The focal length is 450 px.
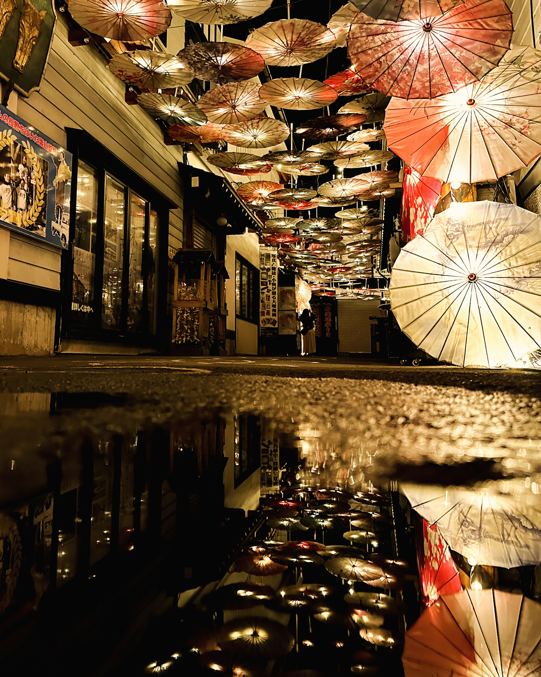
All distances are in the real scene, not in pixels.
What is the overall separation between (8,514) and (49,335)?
500cm

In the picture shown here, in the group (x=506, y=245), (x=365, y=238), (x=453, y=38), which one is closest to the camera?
(x=506, y=245)

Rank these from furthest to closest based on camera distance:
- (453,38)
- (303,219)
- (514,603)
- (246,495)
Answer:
1. (303,219)
2. (453,38)
3. (246,495)
4. (514,603)

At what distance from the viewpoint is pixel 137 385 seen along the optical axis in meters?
1.83

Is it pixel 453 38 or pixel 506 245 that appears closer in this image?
pixel 506 245

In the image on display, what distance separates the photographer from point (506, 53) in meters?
3.49

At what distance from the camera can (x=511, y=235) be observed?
2.95 meters

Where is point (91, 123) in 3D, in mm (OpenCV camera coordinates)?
(-2333, -2797, 5855)

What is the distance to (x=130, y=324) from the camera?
275 inches

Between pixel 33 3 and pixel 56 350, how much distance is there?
11.3 ft

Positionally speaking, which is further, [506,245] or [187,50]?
[187,50]

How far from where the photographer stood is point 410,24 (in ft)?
11.9

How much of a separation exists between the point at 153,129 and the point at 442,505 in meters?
8.41

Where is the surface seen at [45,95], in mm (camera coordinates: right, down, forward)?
(-2477, -2673, 4945)

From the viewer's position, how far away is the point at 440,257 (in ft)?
10.6

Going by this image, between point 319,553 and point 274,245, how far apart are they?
11.6 m

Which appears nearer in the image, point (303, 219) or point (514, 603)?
point (514, 603)

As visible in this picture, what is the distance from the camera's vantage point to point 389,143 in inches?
156

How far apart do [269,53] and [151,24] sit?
3.86ft

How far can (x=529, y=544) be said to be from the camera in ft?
1.59

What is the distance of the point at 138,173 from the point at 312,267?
30.6ft

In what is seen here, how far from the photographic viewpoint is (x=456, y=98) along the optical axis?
11.8ft

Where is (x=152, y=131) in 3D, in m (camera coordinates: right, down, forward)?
(-2.02, -3.55, 7.70)
